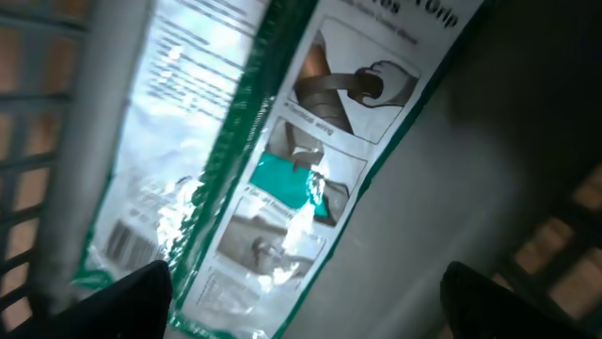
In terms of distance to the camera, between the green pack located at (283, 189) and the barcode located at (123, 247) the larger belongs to the barcode.
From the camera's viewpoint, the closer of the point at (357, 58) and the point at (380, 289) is the point at (357, 58).
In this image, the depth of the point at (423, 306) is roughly 0.172 metres.
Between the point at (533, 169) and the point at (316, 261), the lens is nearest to the point at (533, 169).
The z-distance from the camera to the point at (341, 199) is 0.159 metres.
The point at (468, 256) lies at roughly 0.158 metres from the camera.
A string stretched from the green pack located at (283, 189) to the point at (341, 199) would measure 0.031 metres.
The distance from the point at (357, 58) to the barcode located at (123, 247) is 0.177 metres.
